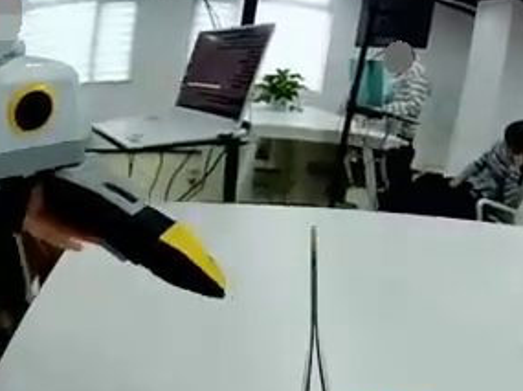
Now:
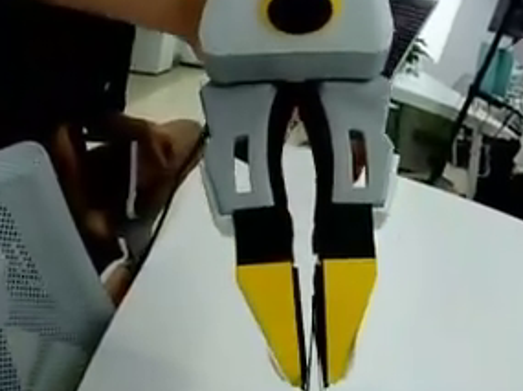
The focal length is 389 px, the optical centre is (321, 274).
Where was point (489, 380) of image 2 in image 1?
[377, 377]
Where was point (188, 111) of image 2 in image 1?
hidden
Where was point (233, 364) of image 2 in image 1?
out of view
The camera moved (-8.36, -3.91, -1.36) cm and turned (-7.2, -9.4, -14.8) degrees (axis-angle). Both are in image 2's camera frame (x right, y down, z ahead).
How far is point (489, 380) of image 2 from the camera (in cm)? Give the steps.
In image 1: (377, 377)
Lens distortion: too large to triangulate
Depth by eye: about 36.0 cm
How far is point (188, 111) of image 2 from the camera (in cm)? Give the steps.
In image 1: hidden, so can't triangulate
Depth by eye: about 280.8 cm
